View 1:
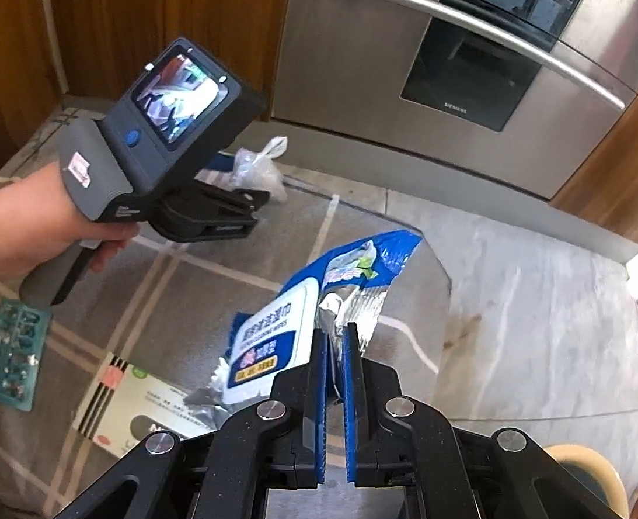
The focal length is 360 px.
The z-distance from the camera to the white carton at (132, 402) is 22.1 cm.
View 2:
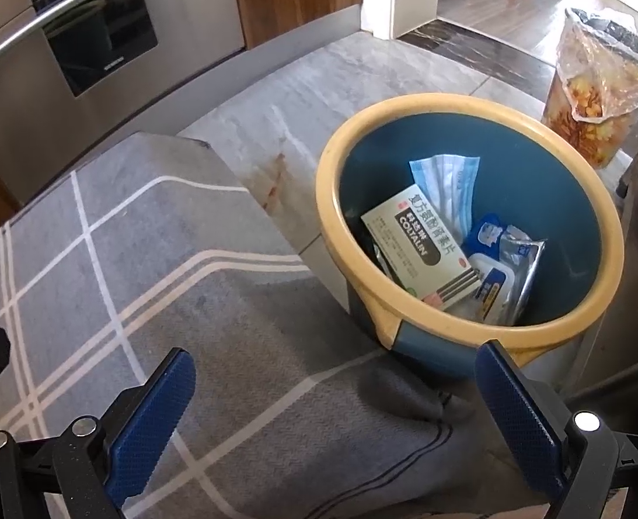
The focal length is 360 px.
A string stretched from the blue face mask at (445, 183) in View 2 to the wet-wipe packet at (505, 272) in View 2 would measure 11.7 cm.
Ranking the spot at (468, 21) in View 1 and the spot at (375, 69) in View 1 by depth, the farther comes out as the spot at (375, 69) in View 1.
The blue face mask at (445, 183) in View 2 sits 37.0 cm from the camera.
